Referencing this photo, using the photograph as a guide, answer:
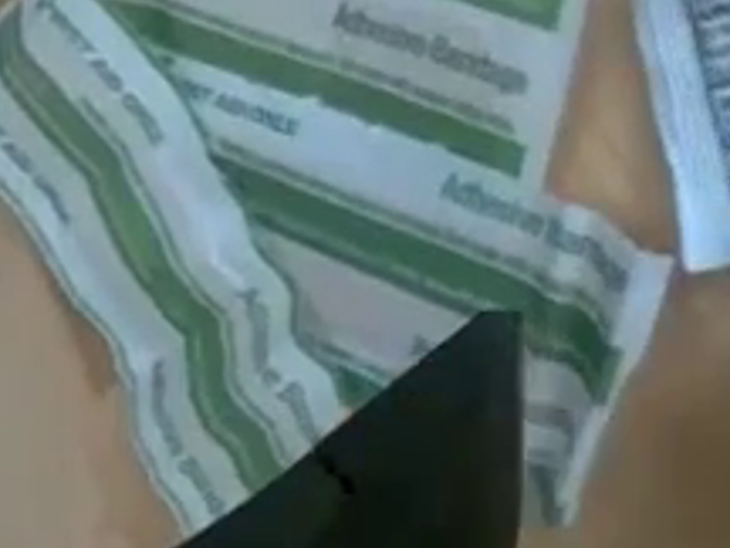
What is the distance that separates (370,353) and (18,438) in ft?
0.22

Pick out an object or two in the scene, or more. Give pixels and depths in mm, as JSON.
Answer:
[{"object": "green-striped strip", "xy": [312, 211], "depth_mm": 140}]

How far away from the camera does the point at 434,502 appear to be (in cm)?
6.9

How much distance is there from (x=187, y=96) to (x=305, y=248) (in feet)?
0.09

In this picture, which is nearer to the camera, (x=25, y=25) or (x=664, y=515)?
(x=664, y=515)

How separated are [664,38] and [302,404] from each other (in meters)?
0.07

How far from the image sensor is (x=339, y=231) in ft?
0.45

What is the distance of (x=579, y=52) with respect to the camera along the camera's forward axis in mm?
117

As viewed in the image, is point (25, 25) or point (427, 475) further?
point (25, 25)

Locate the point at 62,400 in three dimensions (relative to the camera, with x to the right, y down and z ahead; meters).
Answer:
(-0.042, 0.018, 0.171)

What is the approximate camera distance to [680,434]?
0.11 metres

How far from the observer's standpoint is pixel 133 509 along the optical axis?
164 mm

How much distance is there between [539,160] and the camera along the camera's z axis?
0.397ft

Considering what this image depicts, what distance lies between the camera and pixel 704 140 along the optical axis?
0.354ft

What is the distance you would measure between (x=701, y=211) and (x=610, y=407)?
2.4 cm

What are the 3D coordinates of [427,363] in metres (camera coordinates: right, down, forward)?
(0.006, 0.007, 0.093)

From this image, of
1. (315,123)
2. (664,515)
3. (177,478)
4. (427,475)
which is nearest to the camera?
(427,475)

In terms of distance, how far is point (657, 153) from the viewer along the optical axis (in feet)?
0.37
